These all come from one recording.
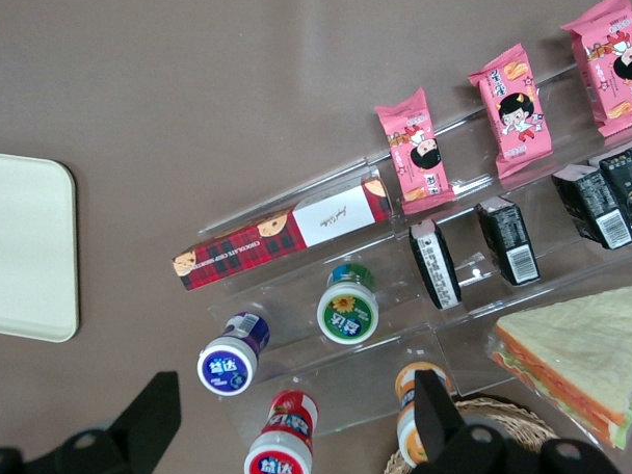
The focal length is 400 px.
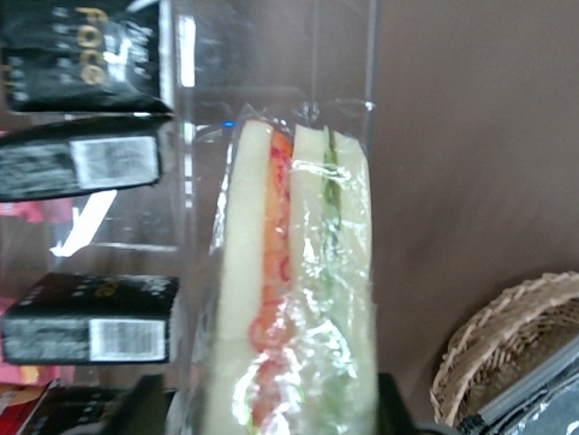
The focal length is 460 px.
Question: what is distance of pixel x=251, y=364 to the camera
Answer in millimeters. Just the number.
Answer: 125

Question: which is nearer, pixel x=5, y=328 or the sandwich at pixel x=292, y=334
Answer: sandwich at pixel x=292, y=334

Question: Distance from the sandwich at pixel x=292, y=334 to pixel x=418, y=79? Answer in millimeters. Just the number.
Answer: 254

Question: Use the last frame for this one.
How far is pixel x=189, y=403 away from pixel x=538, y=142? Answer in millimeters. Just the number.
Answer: 319

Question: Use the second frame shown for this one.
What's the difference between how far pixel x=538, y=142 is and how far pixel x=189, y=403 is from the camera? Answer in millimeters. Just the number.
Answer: 207

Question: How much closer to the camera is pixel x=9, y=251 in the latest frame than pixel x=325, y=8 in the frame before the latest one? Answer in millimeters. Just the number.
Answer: 125

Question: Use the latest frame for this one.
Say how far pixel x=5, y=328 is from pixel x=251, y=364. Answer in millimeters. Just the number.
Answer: 135

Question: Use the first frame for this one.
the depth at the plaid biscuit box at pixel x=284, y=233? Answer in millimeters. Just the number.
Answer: 407

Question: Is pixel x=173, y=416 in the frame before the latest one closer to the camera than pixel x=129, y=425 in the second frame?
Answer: No

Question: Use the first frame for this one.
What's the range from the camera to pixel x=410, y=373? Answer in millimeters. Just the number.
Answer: 368

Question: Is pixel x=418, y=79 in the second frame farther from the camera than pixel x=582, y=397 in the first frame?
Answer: Yes

